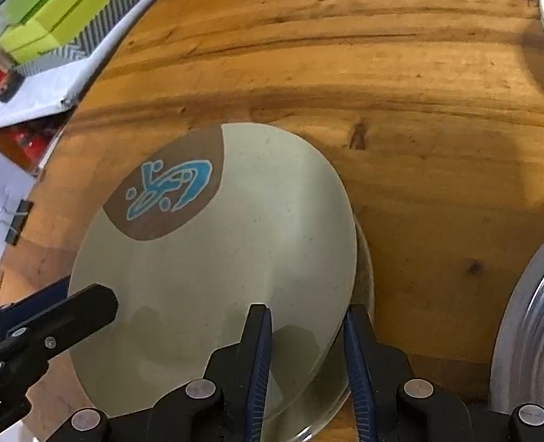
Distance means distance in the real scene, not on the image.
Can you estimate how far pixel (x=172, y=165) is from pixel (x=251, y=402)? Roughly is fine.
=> 13 cm.
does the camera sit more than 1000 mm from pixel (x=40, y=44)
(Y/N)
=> N.
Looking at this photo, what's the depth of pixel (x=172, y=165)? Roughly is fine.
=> 18 cm.
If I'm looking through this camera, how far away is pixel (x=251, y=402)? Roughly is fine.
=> 8 cm.
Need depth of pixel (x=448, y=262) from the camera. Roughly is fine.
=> 15 cm.
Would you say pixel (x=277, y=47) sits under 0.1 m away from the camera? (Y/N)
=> N.
